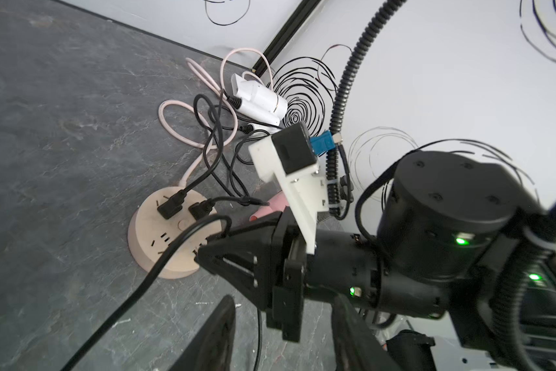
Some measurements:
[request] Which way would a fan aimed from the blue connector at the plug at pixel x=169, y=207 push the air, left or right as seen by the camera?
A) right
B) left
[reply] B
[request] If this photo were flipped upside down, would the blue connector appear above the plug?
A) yes
B) no
[reply] B
[request] Would it be a mistake to describe the plug as being to the right of the blue connector in this photo?
A) yes
B) no
[reply] A
[request] If the robot collected items in top-down order as shown in the photo, which of the blue connector or the plug would be collected earlier?
A) the plug
B) the blue connector
[reply] B
[request] Suppose a laser rangefinder on the camera measures both. Which reflection returns later, the blue connector or the plug?
A) the plug
B) the blue connector
[reply] A
